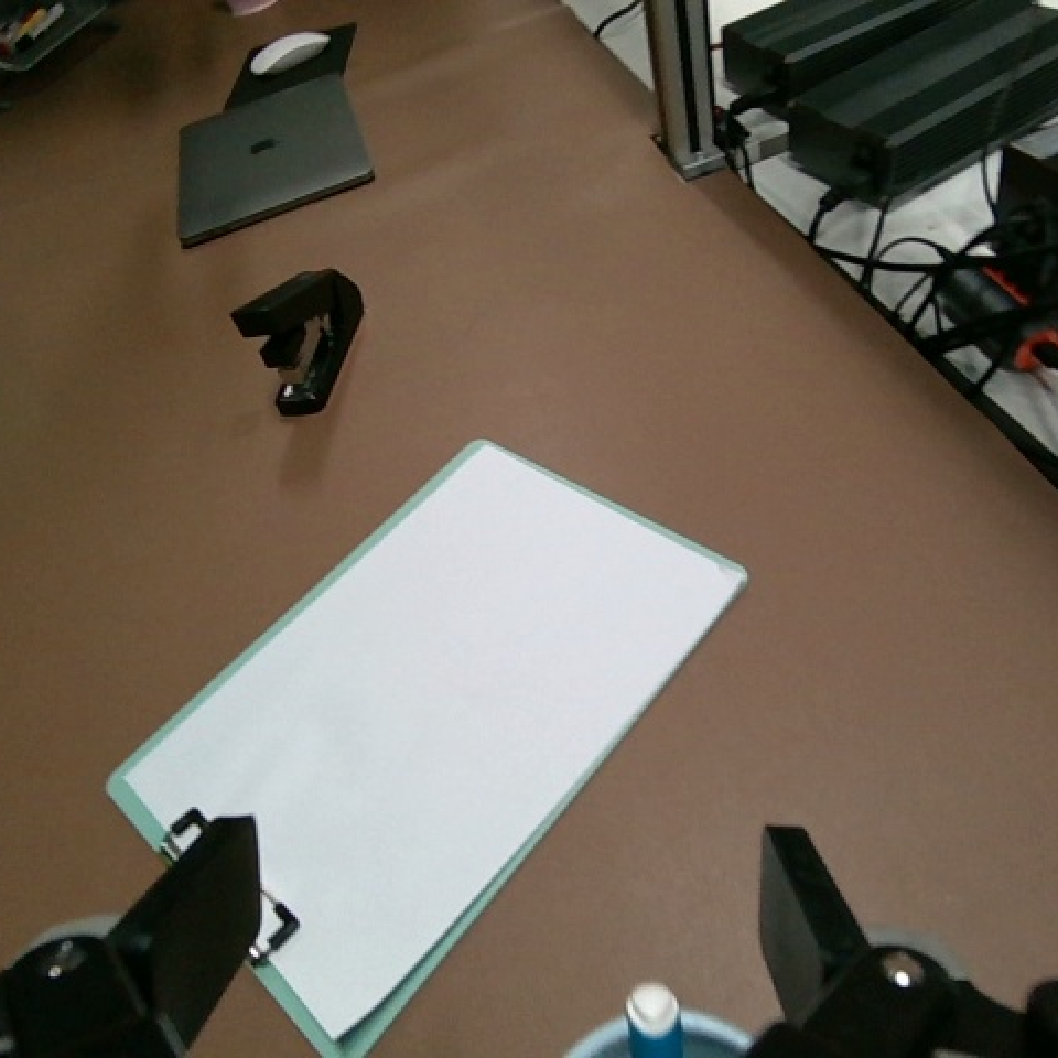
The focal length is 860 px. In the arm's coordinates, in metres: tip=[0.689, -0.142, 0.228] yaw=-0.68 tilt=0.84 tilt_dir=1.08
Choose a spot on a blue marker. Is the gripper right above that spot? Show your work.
Blue marker: at (653, 1021)
Spot straight below the gripper: (666, 1046)
Gap right in the picture ≈ 0.009 m
Gap up in the picture ≈ -0.012 m, after correcting for the viewing angle (in raw pixels, the point is above the landing spot)
Picture right, in the arm's axes = (cos(yaw), sin(yaw)) = (cos(-0.68), sin(-0.68)) = (0.778, -0.629)
Picture up, in the arm's axes = (-sin(yaw), cos(yaw)) = (0.629, 0.778)
Move = gap right · picture right + gap up · picture up = 0.009 · (0.778, -0.629) + (-0.012) · (0.629, 0.778) = (-0.001, -0.015) m
Target = tip + move = (0.689, -0.142) + (-0.001, -0.015) = (0.688, -0.157) m
Length of the move = √((-0.001)² + (-0.015)²) = 0.015 m
Lined up (within 0.02 m)? 0.015 < 0.02, so yes
